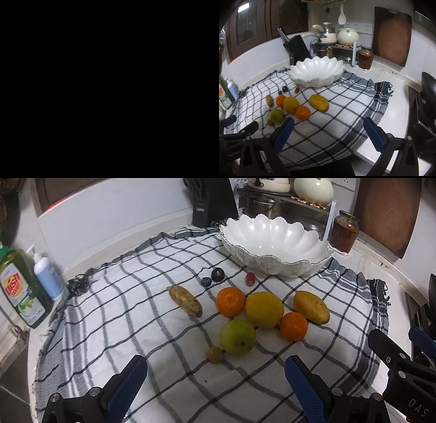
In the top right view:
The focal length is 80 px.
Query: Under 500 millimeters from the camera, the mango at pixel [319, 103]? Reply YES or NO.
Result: YES.
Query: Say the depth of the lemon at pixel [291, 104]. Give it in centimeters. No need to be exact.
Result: Depth: 24 centimeters.
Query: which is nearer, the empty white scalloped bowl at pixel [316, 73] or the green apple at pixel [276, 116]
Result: The green apple is nearer.
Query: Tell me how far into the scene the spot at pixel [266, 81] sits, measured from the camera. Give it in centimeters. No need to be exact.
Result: 44 centimeters, roughly.
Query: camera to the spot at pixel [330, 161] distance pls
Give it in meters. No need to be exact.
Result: Roughly 0.17 meters from the viewpoint.
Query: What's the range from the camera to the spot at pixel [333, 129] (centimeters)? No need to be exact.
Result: Maybe 22 centimeters.
